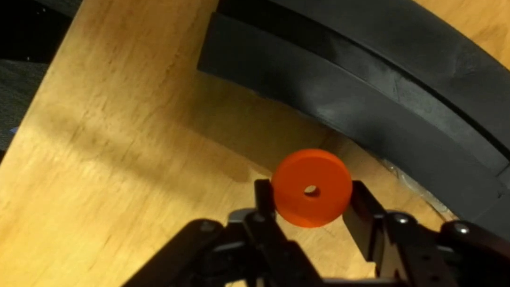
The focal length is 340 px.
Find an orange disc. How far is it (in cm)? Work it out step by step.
Location: (311, 180)
Opposite edges: (306, 149), (319, 226)
Apparent size = √((319 − 306)² + (226 − 149)²) = 78 px
True size ≈ 3.7 cm
Distance = focal length × true size ÷ apparent size = 340 × 3.7 ÷ 78 = 16.1 cm
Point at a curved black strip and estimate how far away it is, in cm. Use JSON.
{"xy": [247, 55], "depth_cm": 15.3}
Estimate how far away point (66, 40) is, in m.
0.169
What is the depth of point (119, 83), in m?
0.177
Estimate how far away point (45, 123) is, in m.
0.177
